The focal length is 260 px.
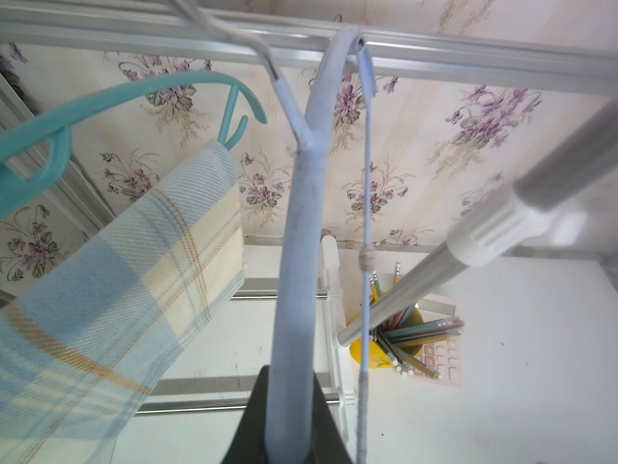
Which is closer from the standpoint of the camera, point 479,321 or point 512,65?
point 512,65

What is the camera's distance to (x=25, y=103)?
317 mm

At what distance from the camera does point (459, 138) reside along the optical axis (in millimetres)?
424

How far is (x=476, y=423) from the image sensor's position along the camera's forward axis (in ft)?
1.530

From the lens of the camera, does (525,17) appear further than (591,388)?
No

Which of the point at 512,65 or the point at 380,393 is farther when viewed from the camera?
the point at 380,393

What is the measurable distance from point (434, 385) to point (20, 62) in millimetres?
746

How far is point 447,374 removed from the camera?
48.3cm

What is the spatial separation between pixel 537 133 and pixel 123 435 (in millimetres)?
761

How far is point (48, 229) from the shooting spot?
0.391 meters

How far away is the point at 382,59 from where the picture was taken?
10.79 inches

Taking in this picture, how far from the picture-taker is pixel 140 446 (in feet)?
1.202

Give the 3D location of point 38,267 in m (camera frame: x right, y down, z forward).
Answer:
(-0.428, 0.052, 0.375)

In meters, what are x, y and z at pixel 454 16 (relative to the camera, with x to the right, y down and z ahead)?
(0.154, -0.216, 0.289)

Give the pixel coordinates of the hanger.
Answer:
[301, 240]

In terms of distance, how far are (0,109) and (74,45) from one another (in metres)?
0.147

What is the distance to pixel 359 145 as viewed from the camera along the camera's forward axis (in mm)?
421

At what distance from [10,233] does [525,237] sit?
56.5 centimetres
